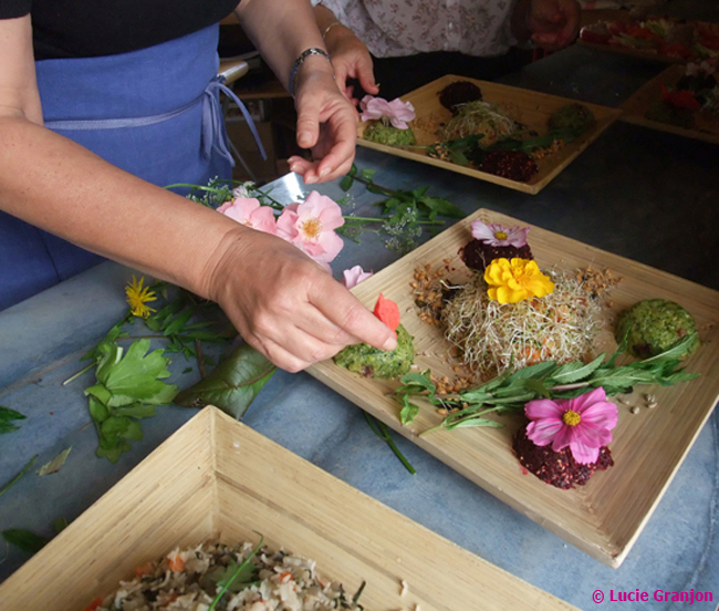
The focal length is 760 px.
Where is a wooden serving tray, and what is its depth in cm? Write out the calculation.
Position in the image: (514, 107)
Edges: (360, 123), (601, 132)
Size in pixels = sqrt((601 - 360)**2 + (132 - 123)**2) = 241 px
True size ~ 30.9 cm
Distance = focal length * true size / size in pixels = 760 * 30.9 / 241 = 97.4 cm
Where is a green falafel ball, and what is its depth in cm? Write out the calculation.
Position in the image: (655, 327)
Edges: (616, 330), (696, 324)
Size in pixels = sqrt((696 - 616)**2 + (330 - 324)**2) = 80 px
True size ~ 6.7 cm
Distance = focal length * true size / size in pixels = 760 * 6.7 / 80 = 63.6 cm
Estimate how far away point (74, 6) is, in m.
0.626
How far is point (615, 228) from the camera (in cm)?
82.6
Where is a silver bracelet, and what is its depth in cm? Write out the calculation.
Position in the image: (301, 62)
Edges: (288, 90), (319, 49)
Size in pixels = sqrt((319 - 288)**2 + (90 - 49)**2) = 51 px
True size ~ 5.2 cm
Distance = focal length * true size / size in pixels = 760 * 5.2 / 51 = 77.5 cm
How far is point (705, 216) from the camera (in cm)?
84.1
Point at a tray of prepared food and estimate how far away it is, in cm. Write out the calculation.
Position in the image: (483, 131)
Edges: (360, 122), (596, 137)
Size in pixels = sqrt((596 - 360)**2 + (137 - 122)**2) = 236 px
True size ~ 28.4 cm
Distance = focal length * true size / size in pixels = 760 * 28.4 / 236 = 91.5 cm
